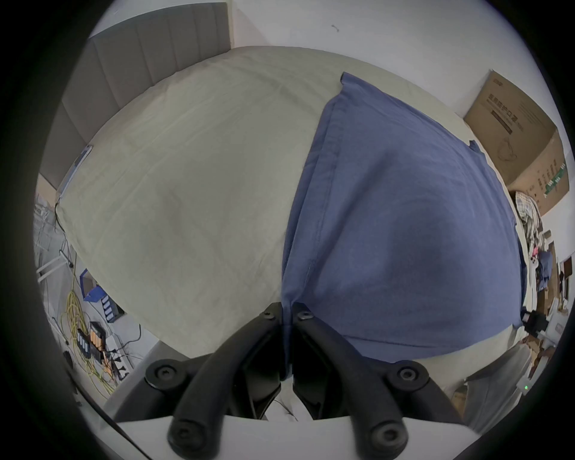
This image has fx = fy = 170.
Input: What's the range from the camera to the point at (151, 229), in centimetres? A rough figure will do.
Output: Approximately 12cm.
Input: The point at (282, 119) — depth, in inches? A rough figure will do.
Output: Its depth is about 8in.
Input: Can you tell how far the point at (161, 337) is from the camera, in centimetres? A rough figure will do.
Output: Looks like 9cm.
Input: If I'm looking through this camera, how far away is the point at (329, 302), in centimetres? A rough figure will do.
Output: It's 11cm away.
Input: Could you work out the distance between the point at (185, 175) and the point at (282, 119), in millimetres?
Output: It comes to 139mm.
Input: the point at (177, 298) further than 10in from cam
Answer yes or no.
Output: No
